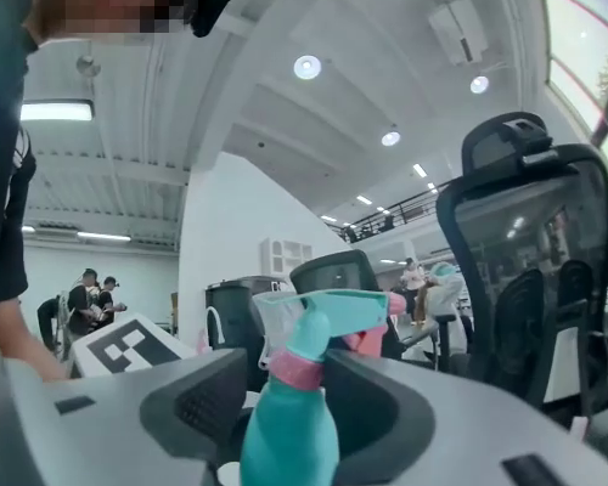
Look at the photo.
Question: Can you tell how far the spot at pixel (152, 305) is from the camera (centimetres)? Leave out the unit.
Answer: 303.1

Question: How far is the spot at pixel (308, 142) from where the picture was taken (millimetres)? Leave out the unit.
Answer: 4691

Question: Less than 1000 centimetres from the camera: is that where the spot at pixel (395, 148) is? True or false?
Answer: True.

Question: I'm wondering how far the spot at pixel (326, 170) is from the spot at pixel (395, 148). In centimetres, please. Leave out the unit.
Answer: 219.6

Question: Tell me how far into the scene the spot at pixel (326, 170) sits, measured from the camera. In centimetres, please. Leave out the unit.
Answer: 583.2

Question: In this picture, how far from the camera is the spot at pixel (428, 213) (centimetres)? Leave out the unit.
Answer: 465.9

